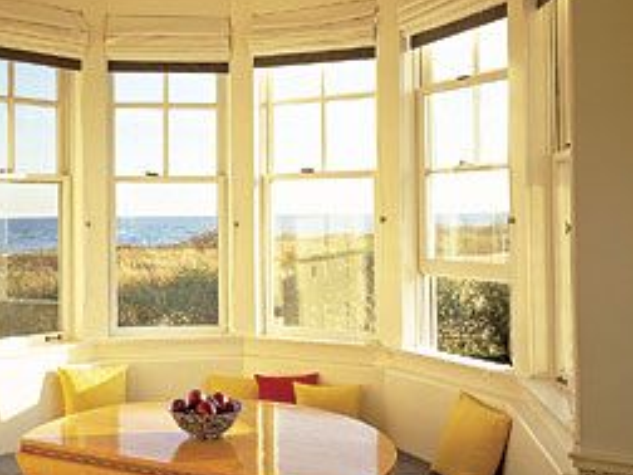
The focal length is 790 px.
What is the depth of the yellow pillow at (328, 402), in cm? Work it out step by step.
Opposite edges: (295, 396), (361, 401)
Physical size ≈ 31.0 cm
Apparent size = √((361 - 295)² + (401 - 396)²) = 66 px
Distance from the camera = focal length · physical size / apparent size = 790 · 31.0 / 66 = 371.1 cm
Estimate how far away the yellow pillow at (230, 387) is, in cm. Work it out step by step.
Opposite edges: (203, 386), (257, 389)
Physical size ≈ 26.4 cm
Apparent size = √((257 - 203)² + (389 - 386)²) = 54 px
Distance from the camera = focal length · physical size / apparent size = 790 · 26.4 / 54 = 386.2 cm
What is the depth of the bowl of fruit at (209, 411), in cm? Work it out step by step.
Opposite edges: (169, 411), (241, 410)
Physical size ≈ 26.4 cm
Apparent size = √((241 - 169)² + (411 - 410)²) = 72 px
Distance from the camera = focal length · physical size / apparent size = 790 · 26.4 / 72 = 289.7 cm
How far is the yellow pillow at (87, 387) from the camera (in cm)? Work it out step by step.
Opposite edges: (59, 390), (127, 390)
Physical size ≈ 33.2 cm
Apparent size = 127 - 59 = 68 px
Distance from the camera = focal length · physical size / apparent size = 790 · 33.2 / 68 = 385.7 cm
